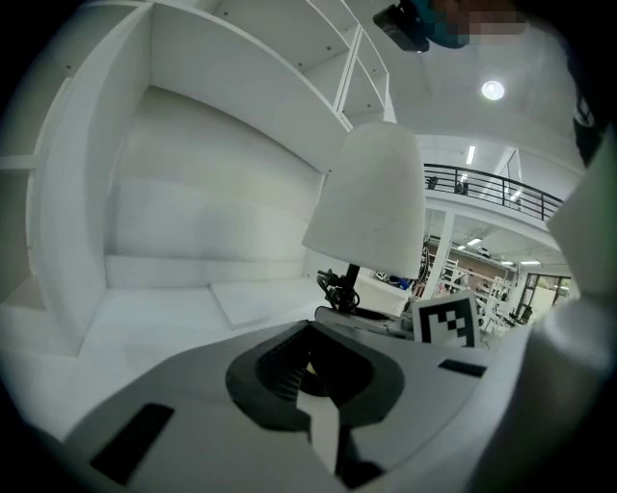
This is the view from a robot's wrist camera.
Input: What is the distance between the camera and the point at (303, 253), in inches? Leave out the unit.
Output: 26.7
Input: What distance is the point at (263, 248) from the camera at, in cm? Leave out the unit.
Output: 52.8
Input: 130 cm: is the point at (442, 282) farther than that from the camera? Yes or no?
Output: yes
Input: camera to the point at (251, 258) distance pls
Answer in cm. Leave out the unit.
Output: 49.9
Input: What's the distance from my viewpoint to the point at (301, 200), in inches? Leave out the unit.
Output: 23.6
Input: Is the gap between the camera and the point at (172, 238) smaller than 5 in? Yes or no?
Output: no
